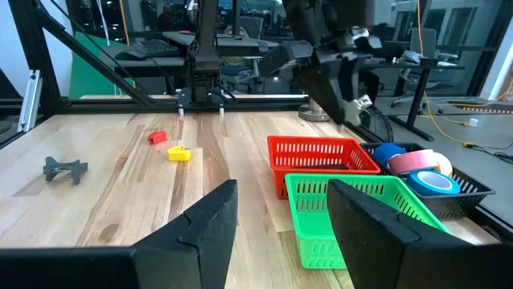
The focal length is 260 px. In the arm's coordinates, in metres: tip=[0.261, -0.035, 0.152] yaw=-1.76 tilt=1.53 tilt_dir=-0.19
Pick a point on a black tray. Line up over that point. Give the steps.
Black tray: pixel (462, 195)
Where the gripper would land: below the image
Gap right in the image ≈ 0.248 m
Gap up in the image ≈ 0.182 m
Image right, in the arm's axes = (cos(yaw), sin(yaw)) = (cos(-1.76), sin(-1.76)) = (-0.188, -0.982)
Image up, in the arm's axes = (-sin(yaw), cos(yaw)) = (0.982, -0.188)
Move = gap right * image right + gap up * image up = 0.248 * (-0.188, -0.982) + 0.182 * (0.982, -0.188) = (0.132, -0.278) m
Goal = tip + move = (0.261, -0.035) + (0.132, -0.278) = (0.393, -0.313) m
Distance to move = sqrt(0.132^2 + (-0.278)^2) = 0.308 m
Lined up before the move (within 0.02 m)? 0.308 >= 0.02, so no
